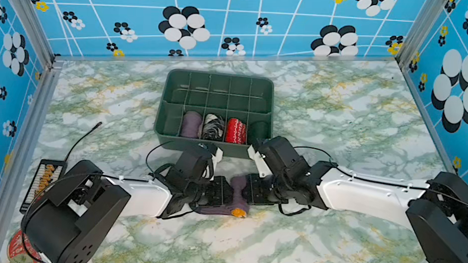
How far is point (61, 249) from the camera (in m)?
0.465
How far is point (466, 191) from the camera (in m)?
0.486
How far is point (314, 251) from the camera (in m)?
0.843
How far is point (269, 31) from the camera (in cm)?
119.4
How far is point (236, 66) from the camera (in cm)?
120.3
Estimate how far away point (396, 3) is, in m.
1.096
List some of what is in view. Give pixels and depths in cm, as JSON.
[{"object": "black antenna cable", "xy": [98, 124], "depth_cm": 106.4}, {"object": "purple rolled sock", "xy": [192, 120], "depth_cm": 99.8}, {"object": "green compartment tray", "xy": [233, 112], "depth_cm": 100.8}, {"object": "black white rolled sock", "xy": [213, 127], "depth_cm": 97.8}, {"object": "green rolled sock", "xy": [257, 129], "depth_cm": 98.7}, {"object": "red rolled sock", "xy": [236, 129], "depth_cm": 98.4}]
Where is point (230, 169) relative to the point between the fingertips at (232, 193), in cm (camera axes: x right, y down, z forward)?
0.1, -4.8, 5.8
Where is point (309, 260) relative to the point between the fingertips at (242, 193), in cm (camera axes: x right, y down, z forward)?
14.3, 13.1, -6.9
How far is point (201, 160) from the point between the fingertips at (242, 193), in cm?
20.7
